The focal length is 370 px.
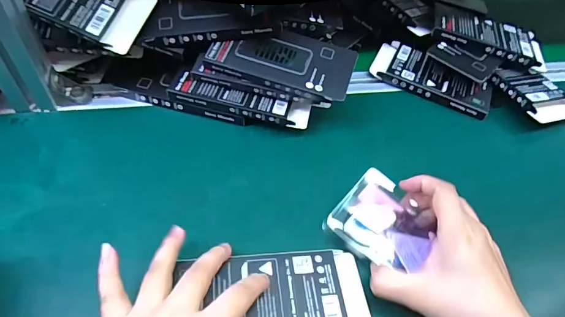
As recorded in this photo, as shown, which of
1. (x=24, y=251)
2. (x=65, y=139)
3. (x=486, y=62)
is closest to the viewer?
(x=24, y=251)

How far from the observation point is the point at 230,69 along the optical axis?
0.391 meters

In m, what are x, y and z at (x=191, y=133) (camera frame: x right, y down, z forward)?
(-0.097, -0.027, 0.395)

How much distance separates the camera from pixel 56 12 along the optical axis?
0.352 metres

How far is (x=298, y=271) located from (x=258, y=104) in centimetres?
18.4

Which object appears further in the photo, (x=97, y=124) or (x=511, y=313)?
(x=97, y=124)

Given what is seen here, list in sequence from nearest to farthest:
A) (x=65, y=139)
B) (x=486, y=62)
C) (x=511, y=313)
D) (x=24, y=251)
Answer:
(x=511, y=313) < (x=24, y=251) < (x=65, y=139) < (x=486, y=62)

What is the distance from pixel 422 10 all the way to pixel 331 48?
21.0cm

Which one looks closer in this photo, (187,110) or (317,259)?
(317,259)

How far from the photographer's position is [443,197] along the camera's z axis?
0.974ft

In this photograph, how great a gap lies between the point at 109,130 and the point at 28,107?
9.2 cm

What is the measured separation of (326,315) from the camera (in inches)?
11.09

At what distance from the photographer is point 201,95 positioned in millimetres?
396

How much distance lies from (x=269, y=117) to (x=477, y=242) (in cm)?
22.5

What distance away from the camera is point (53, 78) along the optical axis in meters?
0.384

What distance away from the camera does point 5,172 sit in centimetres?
34.3

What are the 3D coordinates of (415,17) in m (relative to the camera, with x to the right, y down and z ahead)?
(0.177, -0.188, 0.491)

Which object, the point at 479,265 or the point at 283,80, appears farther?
the point at 283,80

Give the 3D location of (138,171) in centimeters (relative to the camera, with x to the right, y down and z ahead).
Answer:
(-14.1, 1.3, 36.2)

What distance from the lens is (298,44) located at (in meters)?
0.406

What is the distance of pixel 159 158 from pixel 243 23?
0.168 metres

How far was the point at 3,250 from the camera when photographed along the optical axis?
11.87 inches

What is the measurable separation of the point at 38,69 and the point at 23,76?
0.014m
